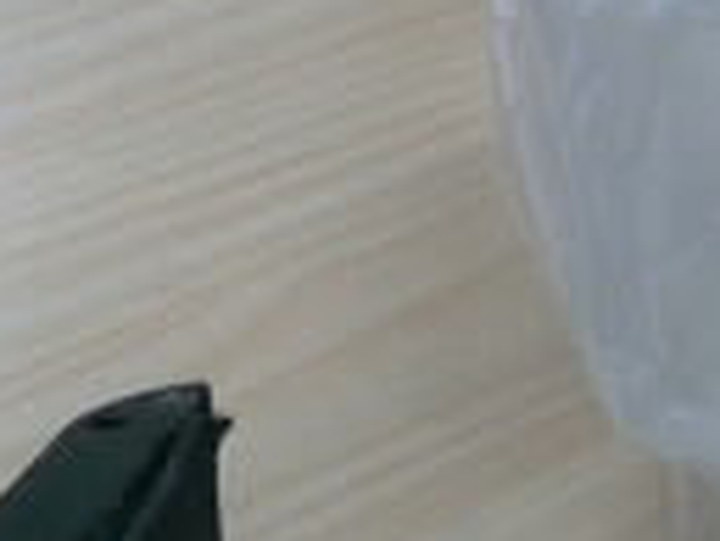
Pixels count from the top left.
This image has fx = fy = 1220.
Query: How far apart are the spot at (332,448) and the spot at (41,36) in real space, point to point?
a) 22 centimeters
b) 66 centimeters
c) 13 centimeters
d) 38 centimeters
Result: c) 13 centimeters
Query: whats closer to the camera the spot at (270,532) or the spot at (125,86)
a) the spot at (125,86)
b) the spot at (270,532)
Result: b) the spot at (270,532)
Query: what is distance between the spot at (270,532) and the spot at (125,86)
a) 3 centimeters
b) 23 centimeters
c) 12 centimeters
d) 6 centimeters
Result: c) 12 centimeters
